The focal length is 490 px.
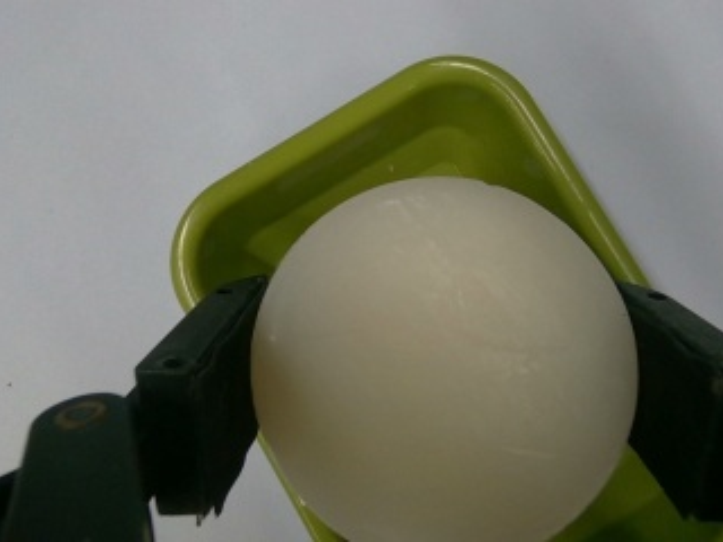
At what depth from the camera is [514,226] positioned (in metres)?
0.073

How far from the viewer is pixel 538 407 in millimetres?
67

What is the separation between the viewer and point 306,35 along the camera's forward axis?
151mm

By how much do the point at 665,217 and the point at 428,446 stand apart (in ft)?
0.367

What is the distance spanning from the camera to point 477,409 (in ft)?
0.219

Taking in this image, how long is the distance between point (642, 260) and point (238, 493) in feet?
0.444

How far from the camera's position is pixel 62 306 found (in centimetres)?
15.4

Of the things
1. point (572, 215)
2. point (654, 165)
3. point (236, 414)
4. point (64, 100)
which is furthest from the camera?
point (64, 100)

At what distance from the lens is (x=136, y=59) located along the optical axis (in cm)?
15.7

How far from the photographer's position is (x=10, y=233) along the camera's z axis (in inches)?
6.22

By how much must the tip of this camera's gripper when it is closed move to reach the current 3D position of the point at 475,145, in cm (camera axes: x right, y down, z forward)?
(1.6, -4.0, 1.7)

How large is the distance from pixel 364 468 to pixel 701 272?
0.120 metres

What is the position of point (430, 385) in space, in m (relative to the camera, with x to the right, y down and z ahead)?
(0.010, 0.016, 0.068)

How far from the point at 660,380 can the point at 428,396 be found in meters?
0.037

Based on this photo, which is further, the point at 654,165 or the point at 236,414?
the point at 654,165

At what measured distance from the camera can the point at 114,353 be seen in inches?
5.97

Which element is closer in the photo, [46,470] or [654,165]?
[46,470]

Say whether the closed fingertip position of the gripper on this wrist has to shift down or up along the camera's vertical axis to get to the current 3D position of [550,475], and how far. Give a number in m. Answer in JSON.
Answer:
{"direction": "down", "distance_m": 0.022}

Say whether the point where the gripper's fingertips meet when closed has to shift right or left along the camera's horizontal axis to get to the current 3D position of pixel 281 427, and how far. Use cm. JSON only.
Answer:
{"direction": "left", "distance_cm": 2.6}

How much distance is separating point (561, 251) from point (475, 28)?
10.0 cm

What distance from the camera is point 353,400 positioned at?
2.76 inches

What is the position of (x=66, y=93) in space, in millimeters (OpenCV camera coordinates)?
(-93, -56, 159)

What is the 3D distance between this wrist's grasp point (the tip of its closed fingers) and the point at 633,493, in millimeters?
75

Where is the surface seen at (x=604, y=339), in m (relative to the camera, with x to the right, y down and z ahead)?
(0.037, 0.010, 0.072)

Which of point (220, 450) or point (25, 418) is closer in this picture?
point (220, 450)

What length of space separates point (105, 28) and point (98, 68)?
0.013 m

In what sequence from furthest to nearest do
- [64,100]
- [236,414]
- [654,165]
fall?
[64,100] > [654,165] > [236,414]
